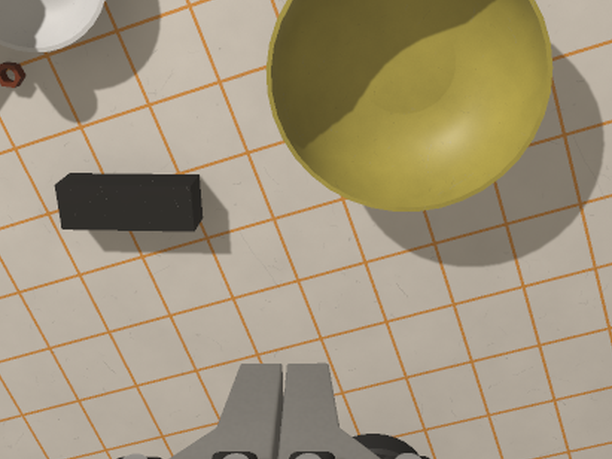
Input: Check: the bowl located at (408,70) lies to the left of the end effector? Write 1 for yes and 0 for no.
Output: 0
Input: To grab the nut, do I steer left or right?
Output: left
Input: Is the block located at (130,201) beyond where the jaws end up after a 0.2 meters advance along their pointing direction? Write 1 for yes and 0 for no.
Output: 1
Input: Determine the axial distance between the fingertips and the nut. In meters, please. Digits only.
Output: 0.360
